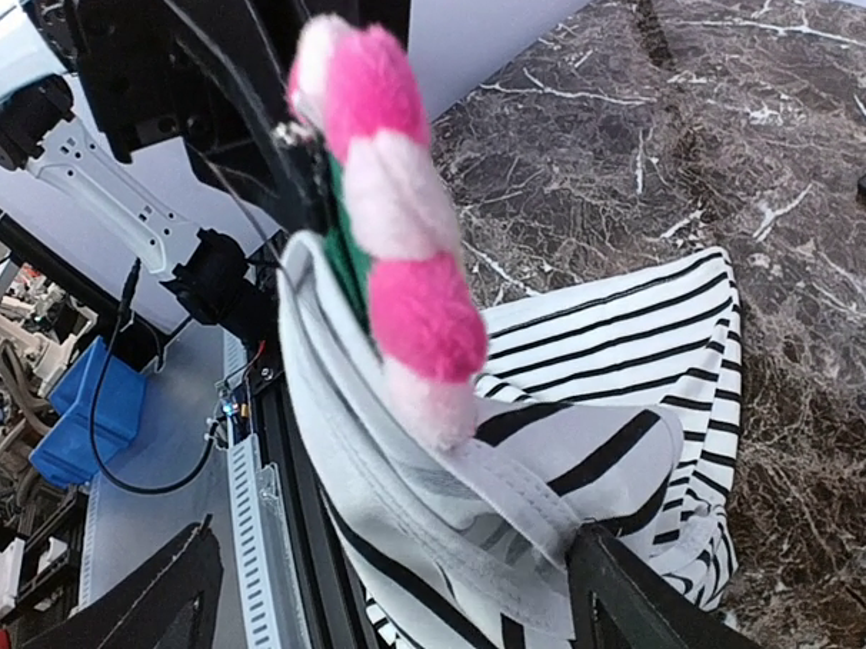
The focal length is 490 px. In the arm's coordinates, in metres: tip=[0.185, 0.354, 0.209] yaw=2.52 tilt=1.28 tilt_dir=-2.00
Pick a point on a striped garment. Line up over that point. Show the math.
Striped garment: at (610, 378)
Spot straight below the gripper: (595, 619)
Gap right in the picture ≈ 0.042 m
Gap up in the picture ≈ 0.143 m
Picture right, in the arm's axes = (cos(yaw), sin(yaw)) = (cos(2.52), sin(2.52)) = (-0.813, 0.582)
Picture up, in the arm's axes = (-sin(yaw), cos(yaw)) = (-0.582, -0.813)
Move = gap right × picture right + gap up × picture up = 0.042 × (-0.813, 0.582) + 0.143 × (-0.582, -0.813) = (-0.117, -0.092) m
New position = tip + move = (0.185, 0.354) + (-0.117, -0.092) = (0.068, 0.262) m
Length of the move = √((-0.117)² + (-0.092)²) = 0.149 m
Already lined up (within 0.02 m)? 0.149 ≥ 0.02, so no
